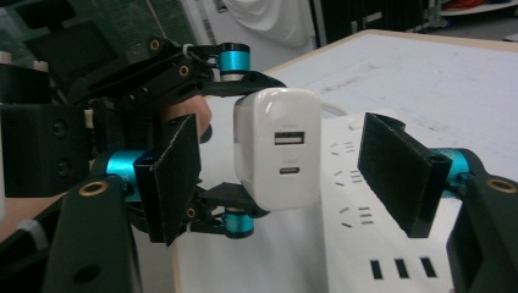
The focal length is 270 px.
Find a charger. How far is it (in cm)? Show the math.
Position in the image: (281, 147)
Endpoints: (277, 88), (277, 209)
Span in the image = 209 - 88 = 121 px
Physical span ≈ 4.7 cm
Depth = focal length × physical span / span in the image = 270 × 4.7 / 121 = 10.5 cm
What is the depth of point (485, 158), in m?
0.236
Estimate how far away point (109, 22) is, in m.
1.807
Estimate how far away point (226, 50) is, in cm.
12.1
